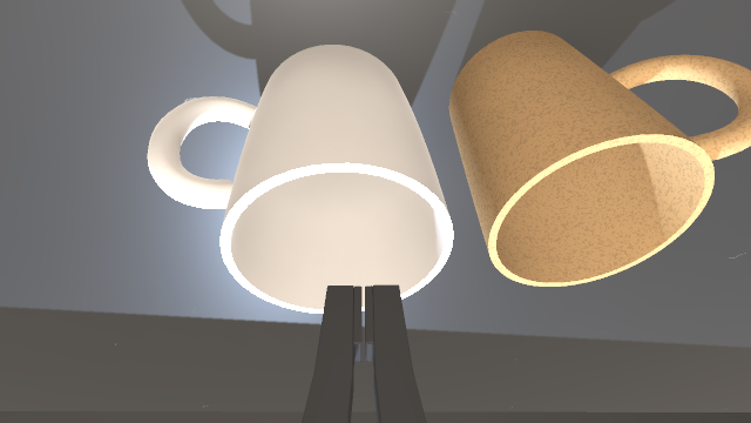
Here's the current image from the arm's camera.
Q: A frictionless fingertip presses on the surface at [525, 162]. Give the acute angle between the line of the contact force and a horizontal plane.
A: 2 degrees
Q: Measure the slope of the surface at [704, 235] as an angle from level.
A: 0 degrees
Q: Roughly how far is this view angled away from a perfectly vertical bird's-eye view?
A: 45 degrees
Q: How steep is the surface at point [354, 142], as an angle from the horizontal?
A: 90 degrees
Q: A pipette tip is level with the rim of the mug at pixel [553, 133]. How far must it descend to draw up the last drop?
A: 0.085 meters
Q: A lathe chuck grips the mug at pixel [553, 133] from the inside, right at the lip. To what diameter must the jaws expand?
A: 0.069 meters
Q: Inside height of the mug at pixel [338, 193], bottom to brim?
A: 0.086 meters
